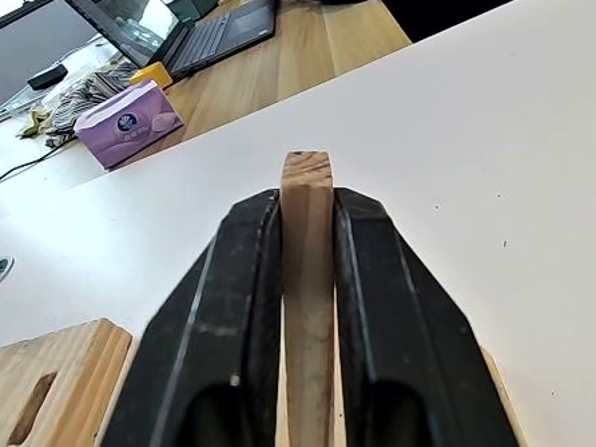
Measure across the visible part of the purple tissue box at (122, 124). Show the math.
Actual size ≈ 12.1 cm
Endpoints: (87, 146), (166, 99)
Apparent size = √((166 − 87)² + (146 − 99)²) = 92 px
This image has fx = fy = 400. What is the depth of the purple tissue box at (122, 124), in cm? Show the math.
Depth = focal length × actual size / apparent size = 400 × 12.1 / 92 = 52.6 cm
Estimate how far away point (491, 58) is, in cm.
34.6
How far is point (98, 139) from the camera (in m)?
0.54
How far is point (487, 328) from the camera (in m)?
0.18
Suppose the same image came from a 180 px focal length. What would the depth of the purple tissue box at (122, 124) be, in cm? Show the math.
Depth = focal length × actual size / apparent size = 180 × 12.1 / 92 = 23.7 cm
